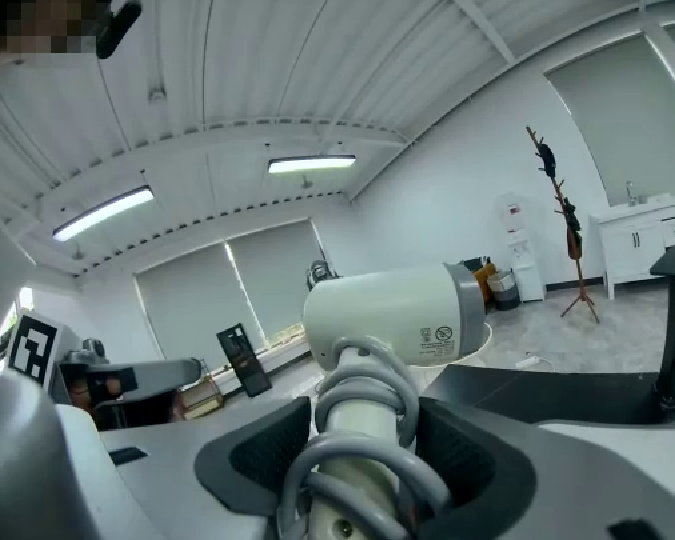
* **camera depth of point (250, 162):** 246.5 centimeters
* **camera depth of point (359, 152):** 317.5 centimeters
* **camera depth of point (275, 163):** 215.5 centimeters
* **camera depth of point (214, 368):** 304.0 centimeters
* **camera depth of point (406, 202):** 344.5 centimeters
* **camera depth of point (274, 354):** 338.8 centimeters
